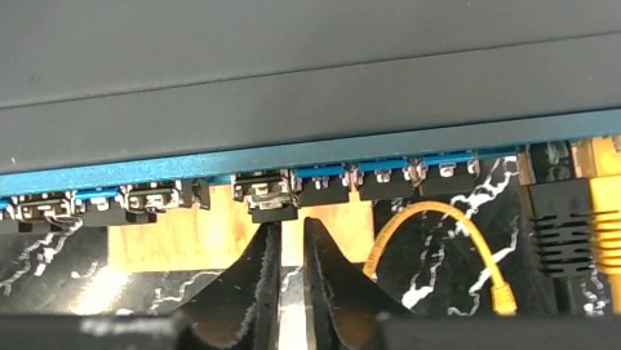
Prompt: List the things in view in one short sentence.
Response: There is a grey device with a blue edge and a row of ports, a yellow cable, black and yellow ribbed connectors, a flat wooden-looking piece, and black gripper fingers.

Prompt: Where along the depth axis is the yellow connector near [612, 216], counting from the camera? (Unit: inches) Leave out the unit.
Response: 4.4

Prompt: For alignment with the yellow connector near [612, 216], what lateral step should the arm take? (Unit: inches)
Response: right: 2.9

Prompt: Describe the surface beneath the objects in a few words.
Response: Black marble-look surface with white veins

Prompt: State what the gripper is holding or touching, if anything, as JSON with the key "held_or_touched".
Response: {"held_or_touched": "small black connector at the device's edge"}

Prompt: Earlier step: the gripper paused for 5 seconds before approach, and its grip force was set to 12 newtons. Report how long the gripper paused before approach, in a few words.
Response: 5 seconds

